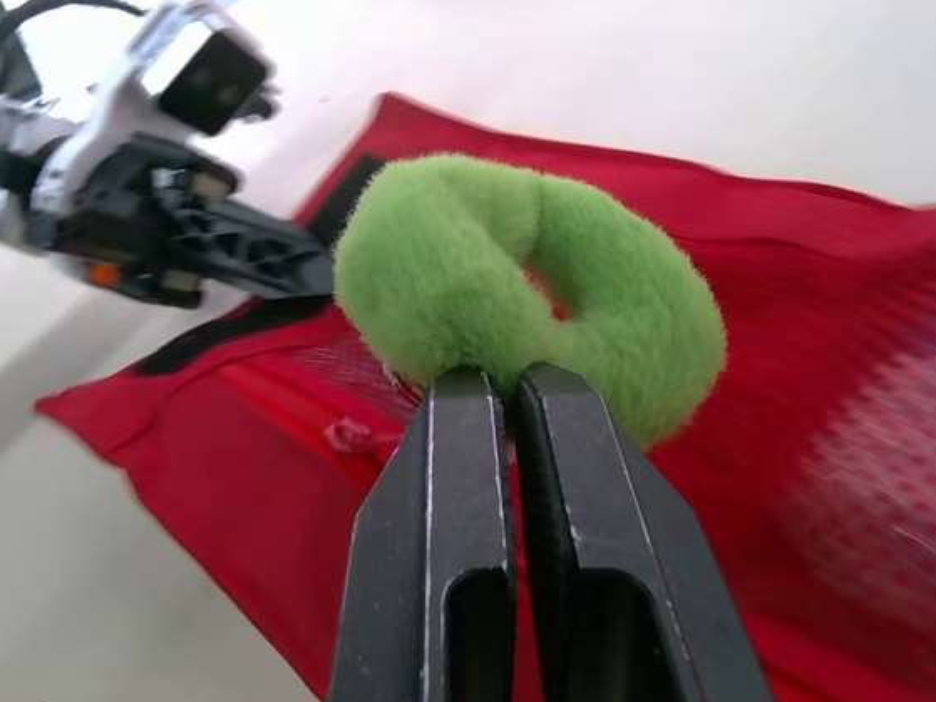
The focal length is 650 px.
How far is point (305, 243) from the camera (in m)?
0.229
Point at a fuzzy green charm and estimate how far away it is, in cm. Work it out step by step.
Location: (446, 235)
Edges: (343, 237), (724, 347)
Apparent size = √((724 − 343)² + (347 − 237)²) = 397 px
Actual size ≈ 6.6 cm
Depth = focal length × actual size / apparent size = 650 × 6.6 / 397 = 10.8 cm
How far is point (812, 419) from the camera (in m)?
0.130
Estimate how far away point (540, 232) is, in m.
0.114
